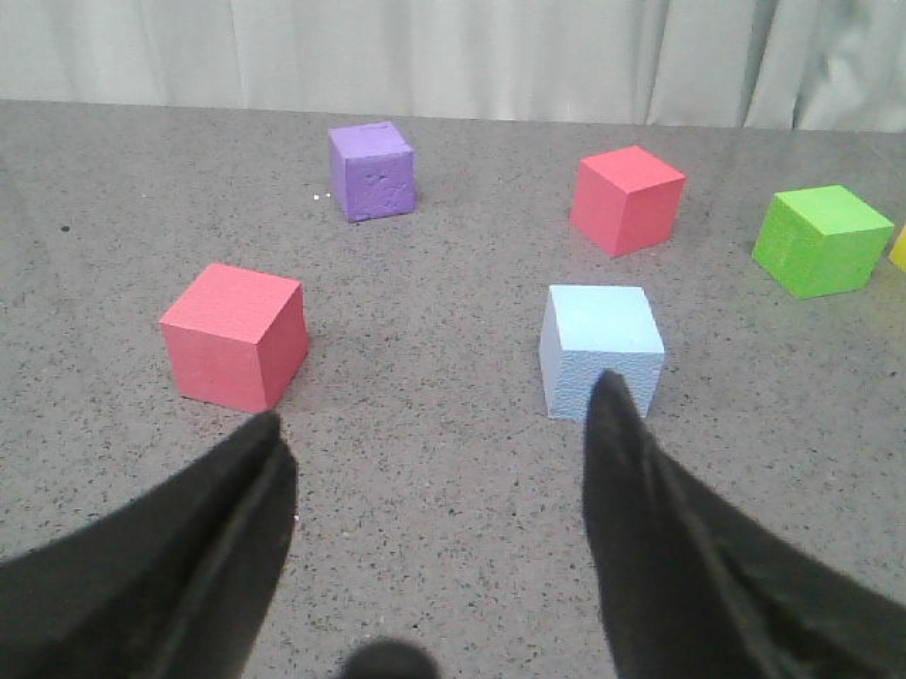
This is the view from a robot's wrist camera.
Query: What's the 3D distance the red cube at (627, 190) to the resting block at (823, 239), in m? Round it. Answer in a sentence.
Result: The distance separating the red cube at (627, 190) and the resting block at (823, 239) is roughly 0.14 m.
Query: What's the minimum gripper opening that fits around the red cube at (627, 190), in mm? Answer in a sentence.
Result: The red cube at (627, 190) is roughly 84 mm across.
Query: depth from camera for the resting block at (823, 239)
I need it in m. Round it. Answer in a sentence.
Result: The camera is separated from the resting block at (823, 239) by 0.50 m.
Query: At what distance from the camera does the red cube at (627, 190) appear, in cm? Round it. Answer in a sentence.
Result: From where the picture was taken, the red cube at (627, 190) is about 53 cm away.
